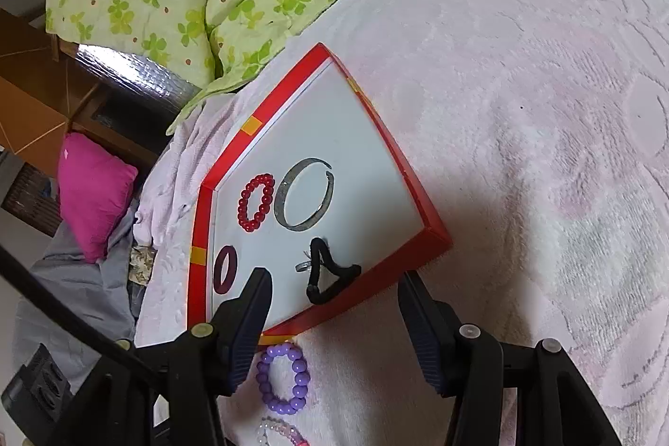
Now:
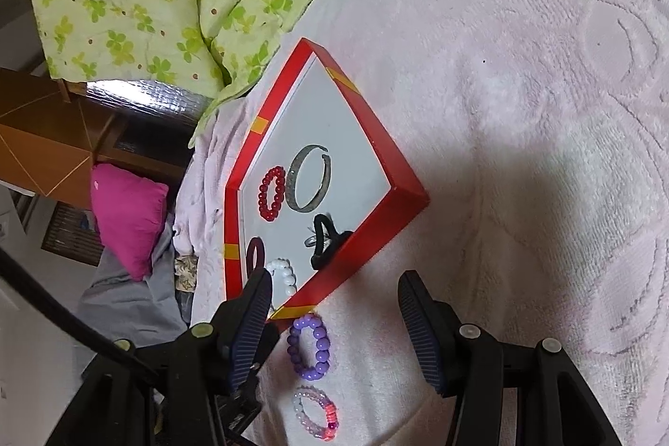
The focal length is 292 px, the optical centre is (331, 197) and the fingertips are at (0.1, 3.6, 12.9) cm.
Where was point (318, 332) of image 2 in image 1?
[298, 365]
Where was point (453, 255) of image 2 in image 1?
[476, 304]
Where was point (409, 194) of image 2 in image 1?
[437, 236]
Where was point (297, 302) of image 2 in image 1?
[277, 332]
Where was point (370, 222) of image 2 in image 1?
[391, 261]
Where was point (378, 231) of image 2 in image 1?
[391, 269]
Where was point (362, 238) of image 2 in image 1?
[376, 276]
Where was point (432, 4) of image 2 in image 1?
[471, 39]
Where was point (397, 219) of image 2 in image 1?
[417, 260]
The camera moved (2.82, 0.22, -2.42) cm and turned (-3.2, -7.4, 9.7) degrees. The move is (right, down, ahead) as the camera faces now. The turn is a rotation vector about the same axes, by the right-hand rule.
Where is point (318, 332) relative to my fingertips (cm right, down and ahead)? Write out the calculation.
Match in image 1: (298, 365)
Lens distortion: significant, but it mostly cancels in the depth
Without the rotation = (298, 365) rotated by (3.2, 7.4, -9.7) degrees = (363, 344)
Parallax in x = 363 - 318 = 45 px
Pixels from centre = 363 - 331 = 32 px
Depth = (focal length * move right - pixels from centre * move ahead) / parallax = (292 * 2.82 - 32 * (-2.42)) / 45 = (823.44 - (-77.44)) / 45 = 900.88 / 45 = 20.0 cm
Right of the camera ≈ -0.9 cm
Down from the camera ≈ 10.0 cm
From the fingertips = (right, down, depth) - fingertips = (-0.9, 10.0, 20.0) - (0.1, 3.6, 12.9) = (-1.0, 6.4, 7.1) cm
Would the fingertips close on that exact spot? no
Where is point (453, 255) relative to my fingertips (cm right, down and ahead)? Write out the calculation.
Match in image 1: (476, 304)
Lens distortion: too large to triangulate
Estimated depth ≈ 13.5 cm
Right of the camera ≈ 6.1 cm
Down from the camera ≈ 2.9 cm
From the fingertips = (right, down, depth) - fingertips = (6.1, 2.9, 13.5) - (0.1, 3.6, 12.9) = (6.0, -0.7, 0.6) cm
Would the fingertips close on that exact spot? no
